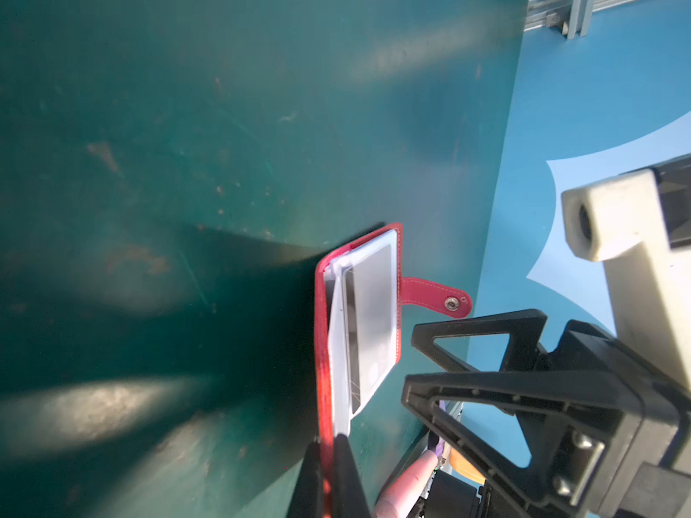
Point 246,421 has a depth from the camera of 0.109 m.
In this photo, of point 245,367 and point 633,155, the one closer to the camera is point 245,367.
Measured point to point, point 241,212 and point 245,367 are 0.053 m apart.
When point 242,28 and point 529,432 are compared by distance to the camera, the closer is point 242,28.
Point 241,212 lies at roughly 0.094 m from the camera.
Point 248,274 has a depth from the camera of 0.100 m.
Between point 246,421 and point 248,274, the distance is 0.055 m.
